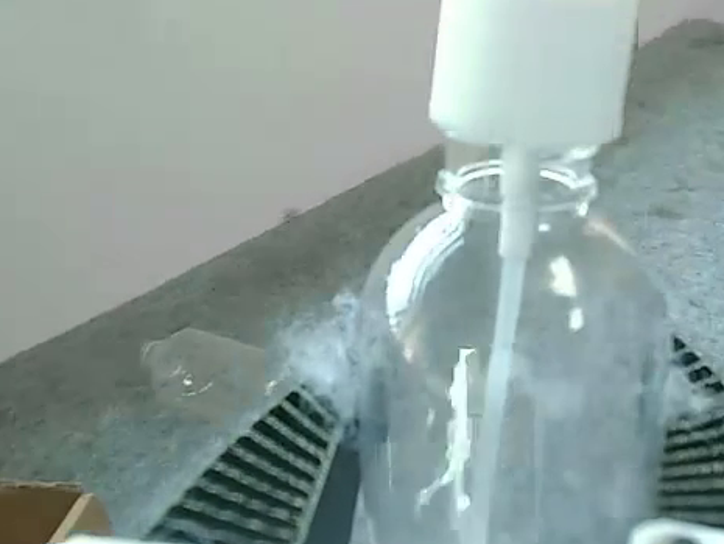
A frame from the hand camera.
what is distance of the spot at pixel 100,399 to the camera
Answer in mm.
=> 402 mm.
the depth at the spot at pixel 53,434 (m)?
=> 0.386 m or so.
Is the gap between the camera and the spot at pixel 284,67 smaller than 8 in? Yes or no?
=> No.
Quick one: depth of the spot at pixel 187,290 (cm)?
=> It's about 47.9 cm away.
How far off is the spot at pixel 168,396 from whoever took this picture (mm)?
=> Around 385 mm.
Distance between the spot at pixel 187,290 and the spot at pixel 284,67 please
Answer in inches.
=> About 6.5 in.
